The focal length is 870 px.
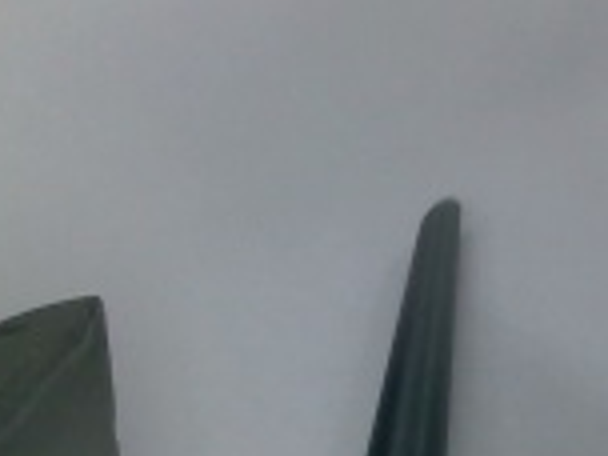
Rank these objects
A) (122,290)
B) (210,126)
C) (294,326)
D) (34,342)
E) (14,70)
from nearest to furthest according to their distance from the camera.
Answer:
(34,342), (294,326), (122,290), (210,126), (14,70)

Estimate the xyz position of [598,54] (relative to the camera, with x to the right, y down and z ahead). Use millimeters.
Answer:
(74, -43, 212)

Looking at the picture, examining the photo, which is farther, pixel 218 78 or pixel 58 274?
pixel 218 78

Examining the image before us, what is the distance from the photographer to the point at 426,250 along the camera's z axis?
18.5cm

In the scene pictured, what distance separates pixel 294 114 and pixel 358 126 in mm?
19

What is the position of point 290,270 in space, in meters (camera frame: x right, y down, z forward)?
(-0.003, 0.010, 0.201)

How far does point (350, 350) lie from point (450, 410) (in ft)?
0.087

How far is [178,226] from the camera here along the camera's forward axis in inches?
8.61

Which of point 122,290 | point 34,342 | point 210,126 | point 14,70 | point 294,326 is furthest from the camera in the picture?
point 14,70

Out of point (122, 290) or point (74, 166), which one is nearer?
point (122, 290)

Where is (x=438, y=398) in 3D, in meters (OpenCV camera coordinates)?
(0.026, 0.032, 0.162)

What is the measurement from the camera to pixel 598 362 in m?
0.166

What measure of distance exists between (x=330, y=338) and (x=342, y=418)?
1.9 cm

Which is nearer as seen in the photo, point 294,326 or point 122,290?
point 294,326

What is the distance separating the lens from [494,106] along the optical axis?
0.212 meters

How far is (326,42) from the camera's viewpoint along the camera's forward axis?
0.797 feet

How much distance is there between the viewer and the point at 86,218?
0.230 m

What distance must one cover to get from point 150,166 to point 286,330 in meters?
0.067

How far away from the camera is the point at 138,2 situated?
277mm

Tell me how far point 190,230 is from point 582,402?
103 mm

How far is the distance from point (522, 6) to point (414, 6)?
3.0 centimetres

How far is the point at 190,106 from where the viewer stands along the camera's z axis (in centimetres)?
24.3

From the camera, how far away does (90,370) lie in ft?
0.297
